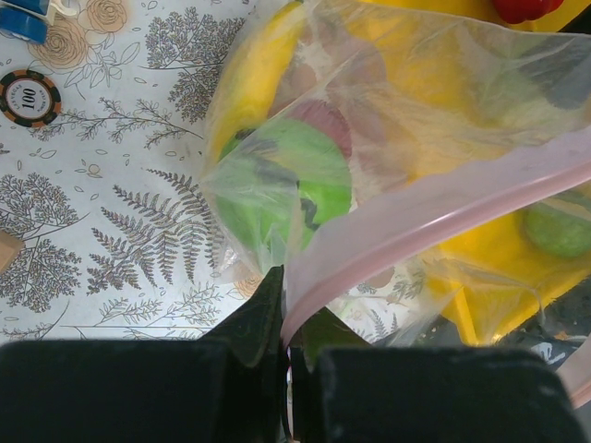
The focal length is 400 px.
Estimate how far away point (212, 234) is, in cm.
34.2
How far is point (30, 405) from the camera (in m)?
0.03
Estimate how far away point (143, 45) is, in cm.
30.1
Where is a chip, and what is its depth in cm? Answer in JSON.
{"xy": [27, 91], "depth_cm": 27.9}
